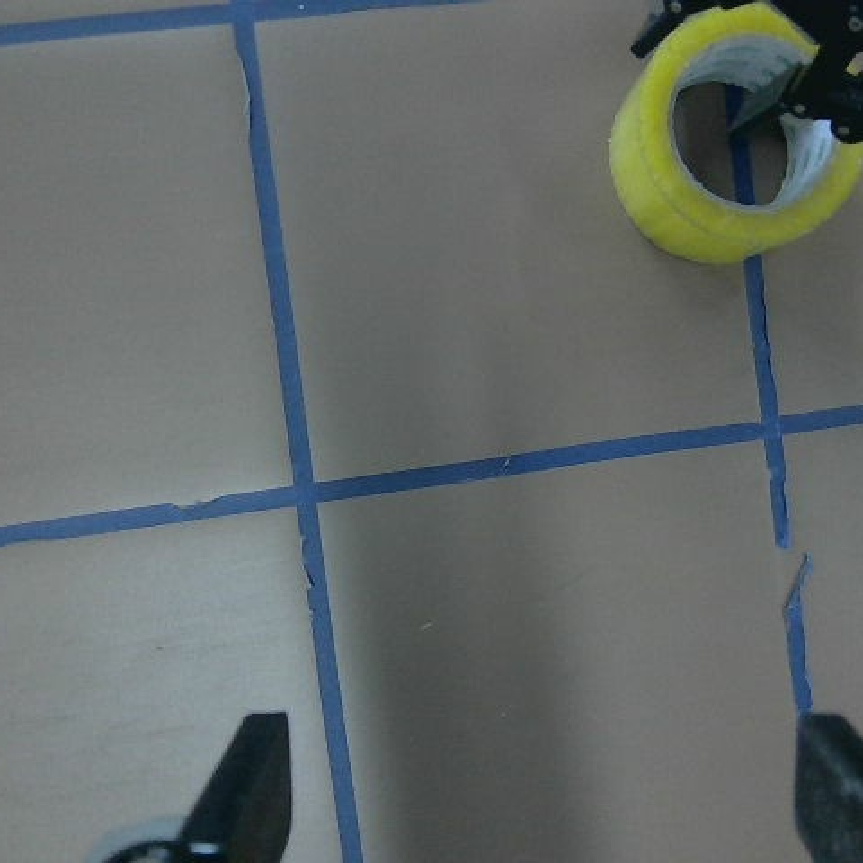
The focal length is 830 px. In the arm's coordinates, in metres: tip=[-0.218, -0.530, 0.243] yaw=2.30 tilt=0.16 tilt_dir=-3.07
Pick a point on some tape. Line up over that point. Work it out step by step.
Tape: pixel (741, 45)
Where the gripper would land: (450, 557)
Error right in the image ≈ 0.139 m
Error up in the image ≈ 0.242 m
Image right, in the arm's axes = (cos(yaw), sin(yaw)) = (cos(2.30), sin(2.30)) = (-0.666, 0.746)
Image up, in the arm's axes = (-sin(yaw), cos(yaw)) = (-0.746, -0.666)
Move = error right × image right + error up × image up = 0.139 × (-0.666, 0.746) + 0.242 × (-0.746, -0.666) = (-0.273, -0.057) m
Target = tip + move = (-0.218, -0.530) + (-0.273, -0.057) = (-0.491, -0.587) m
Length of the move = √((-0.273)² + (-0.057)²) = 0.279 m
Lined up to begin with (within 0.02 m)? 0.279 ≥ 0.02, so no
